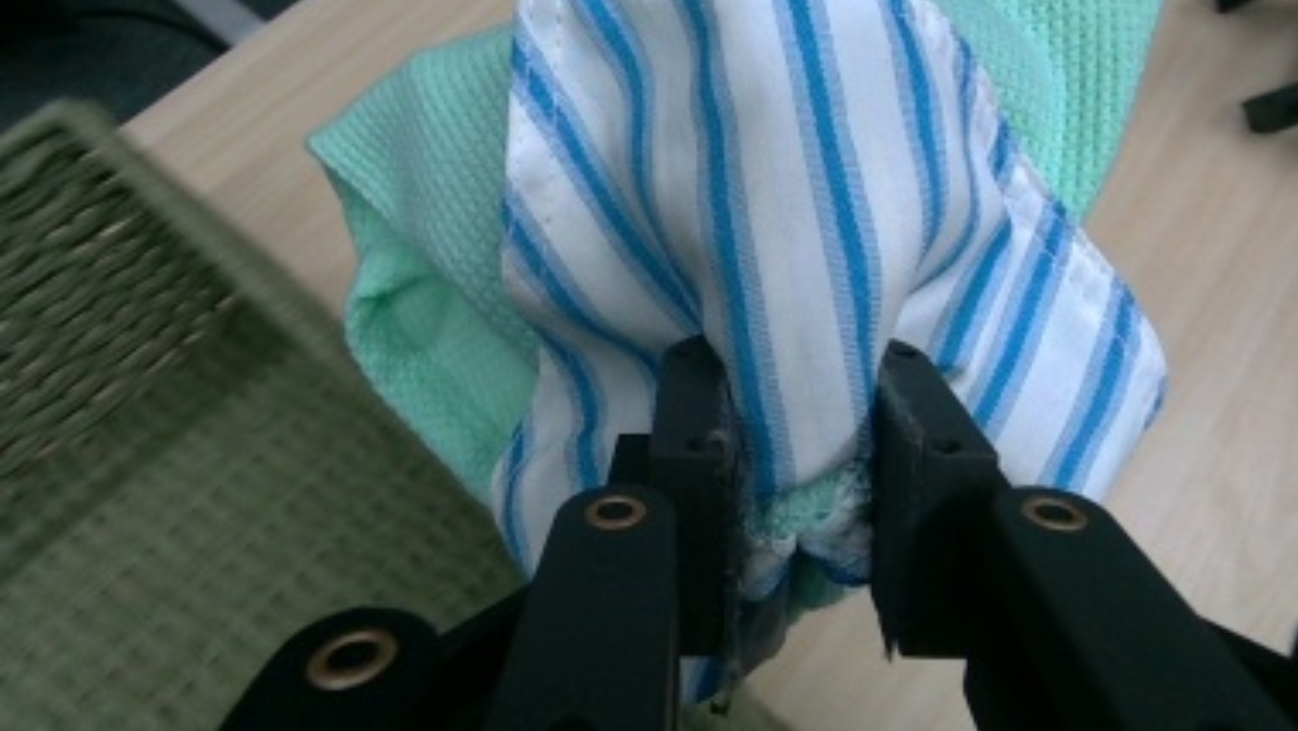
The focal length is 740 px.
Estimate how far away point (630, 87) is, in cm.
9.9
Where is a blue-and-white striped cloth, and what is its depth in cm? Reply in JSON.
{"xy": [780, 199], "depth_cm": 8.7}
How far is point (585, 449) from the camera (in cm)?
12.5
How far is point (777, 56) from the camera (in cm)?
8.7
